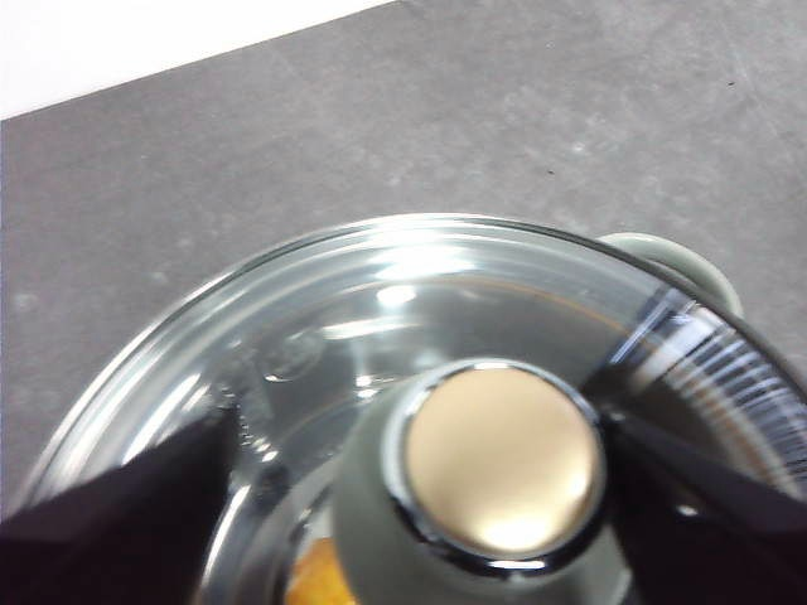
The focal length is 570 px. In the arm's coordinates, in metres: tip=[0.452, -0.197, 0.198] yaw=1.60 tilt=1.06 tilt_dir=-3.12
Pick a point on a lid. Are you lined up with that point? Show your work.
Lid: pixel (318, 327)
Spot straight below the gripper: (412, 418)
Error right in the picture: about -0.035 m
Error up in the picture: about 0.066 m
Picture right, in the arm's axes = (cos(yaw), sin(yaw)) = (cos(1.60), sin(1.60)) = (-0.029, 1.000)
Picture up, in the arm's axes = (-sin(yaw), cos(yaw)) = (-1.000, -0.029)
Move = error right * picture right + error up * picture up = -0.035 * (-0.029, 1.000) + 0.066 * (-1.000, -0.029) = (-0.065, -0.037) m
Target = tip + move = (0.452, -0.197) + (-0.065, -0.037) = (0.387, -0.234) m
Length of the move = sqrt((-0.065)^2 + (-0.037)^2) = 0.075 m
Lined up (within 0.02 m)? 0.075 >= 0.02, so no
